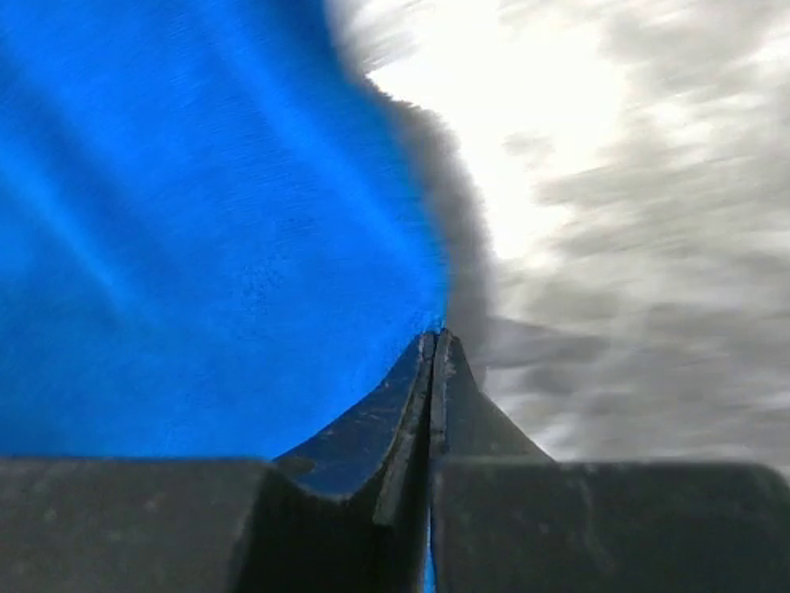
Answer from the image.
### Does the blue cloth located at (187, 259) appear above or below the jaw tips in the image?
Above.

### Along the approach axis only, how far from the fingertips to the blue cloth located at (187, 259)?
About 0.041 metres.

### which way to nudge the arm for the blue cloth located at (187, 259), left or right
left

